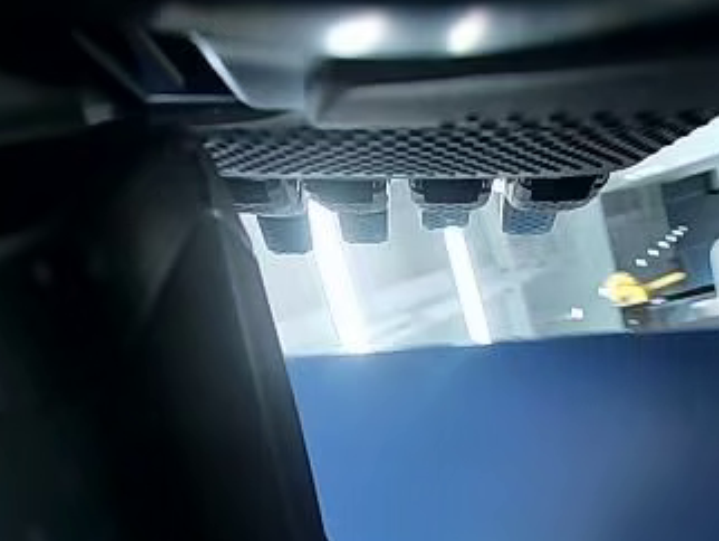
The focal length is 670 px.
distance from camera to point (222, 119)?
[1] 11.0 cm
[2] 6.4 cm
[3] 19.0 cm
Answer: 2
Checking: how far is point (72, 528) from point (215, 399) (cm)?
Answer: 1.6 cm
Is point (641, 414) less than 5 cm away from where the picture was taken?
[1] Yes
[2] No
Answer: 2
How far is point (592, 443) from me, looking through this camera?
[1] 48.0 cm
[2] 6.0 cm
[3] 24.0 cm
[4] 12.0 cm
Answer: 4
